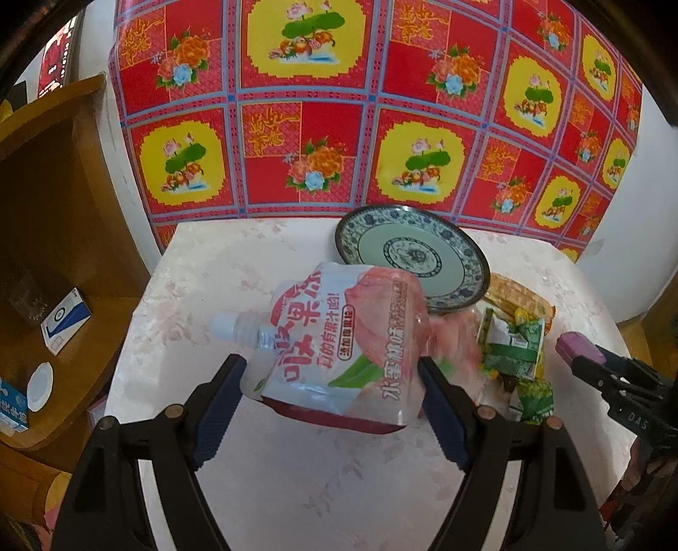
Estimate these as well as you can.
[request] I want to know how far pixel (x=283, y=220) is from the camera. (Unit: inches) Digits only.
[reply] 11.9
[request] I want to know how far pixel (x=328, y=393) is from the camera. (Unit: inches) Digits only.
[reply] 3.2
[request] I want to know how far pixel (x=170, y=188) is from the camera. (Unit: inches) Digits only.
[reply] 10.5
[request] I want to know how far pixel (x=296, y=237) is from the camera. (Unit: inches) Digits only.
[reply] 11.0
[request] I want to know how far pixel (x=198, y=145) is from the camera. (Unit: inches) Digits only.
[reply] 9.3
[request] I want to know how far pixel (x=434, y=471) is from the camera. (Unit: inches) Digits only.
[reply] 5.2
